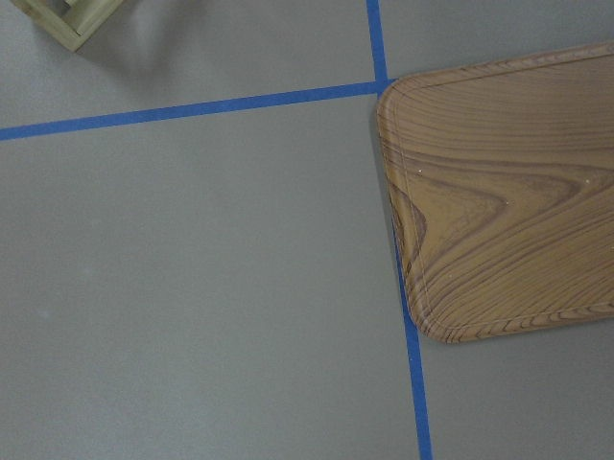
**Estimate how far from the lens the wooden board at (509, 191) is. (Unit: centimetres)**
34.7 centimetres

